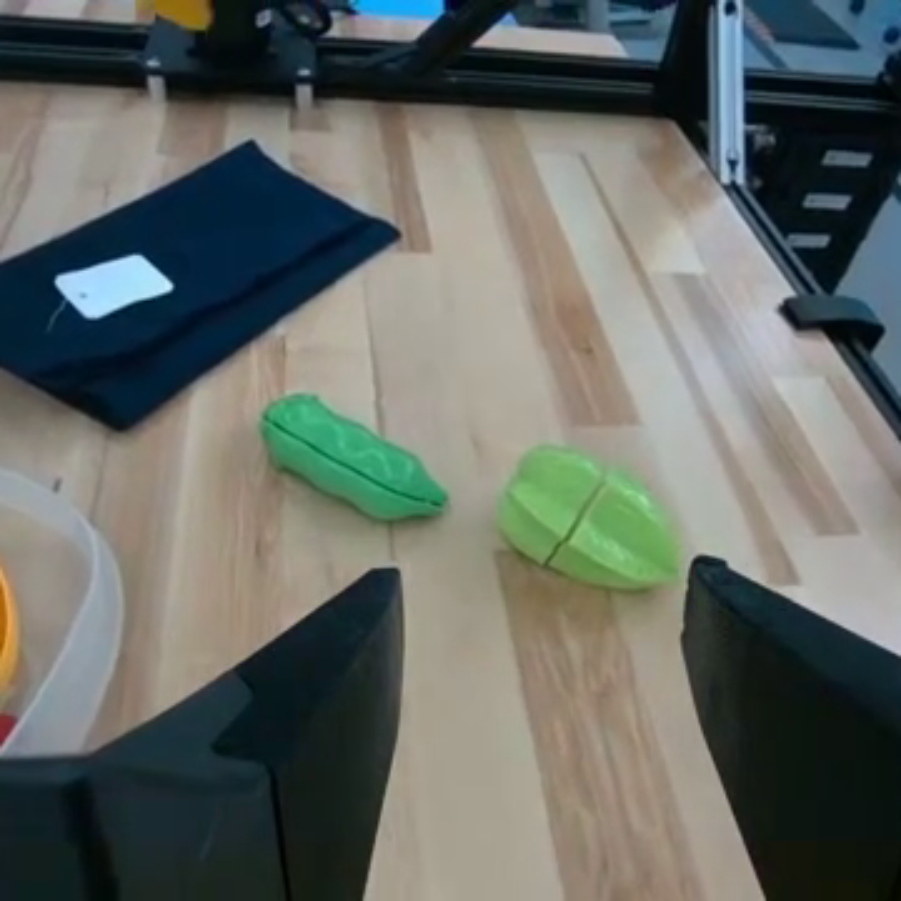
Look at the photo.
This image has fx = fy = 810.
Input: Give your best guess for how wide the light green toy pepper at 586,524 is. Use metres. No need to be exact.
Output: 0.05 m.
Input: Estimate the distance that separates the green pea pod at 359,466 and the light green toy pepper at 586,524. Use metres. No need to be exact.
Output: 0.10 m.
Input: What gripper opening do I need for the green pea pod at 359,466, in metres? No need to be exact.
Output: 0.03 m.
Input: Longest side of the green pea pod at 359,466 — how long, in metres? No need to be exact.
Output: 0.09 m.
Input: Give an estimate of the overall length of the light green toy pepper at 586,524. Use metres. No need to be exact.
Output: 0.07 m.
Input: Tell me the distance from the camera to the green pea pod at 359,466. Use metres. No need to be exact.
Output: 0.34 m.
